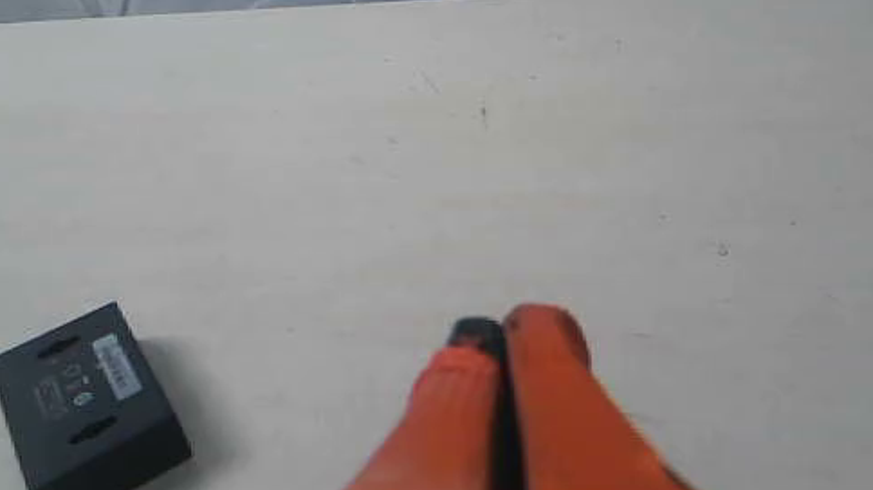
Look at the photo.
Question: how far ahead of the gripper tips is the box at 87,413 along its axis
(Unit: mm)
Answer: 179

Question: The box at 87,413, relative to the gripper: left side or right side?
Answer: left

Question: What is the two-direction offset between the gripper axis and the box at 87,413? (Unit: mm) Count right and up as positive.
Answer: [-152, -137]

